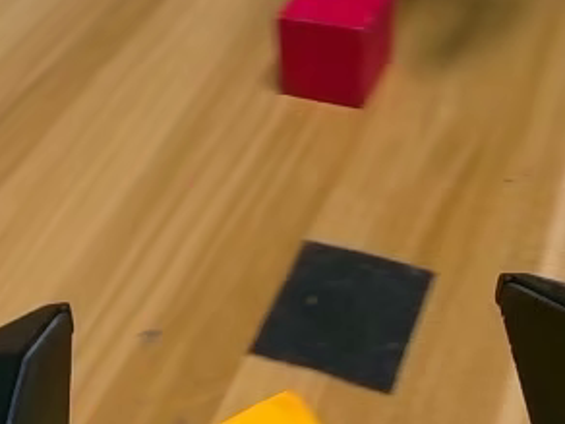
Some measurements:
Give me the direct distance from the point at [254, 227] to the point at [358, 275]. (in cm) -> 4.8
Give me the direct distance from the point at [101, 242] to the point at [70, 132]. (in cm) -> 7.4
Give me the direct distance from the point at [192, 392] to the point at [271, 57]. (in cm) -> 18.5
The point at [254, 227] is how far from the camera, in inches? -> 11.7
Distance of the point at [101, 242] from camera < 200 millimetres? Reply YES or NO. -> NO
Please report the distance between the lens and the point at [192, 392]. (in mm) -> 245
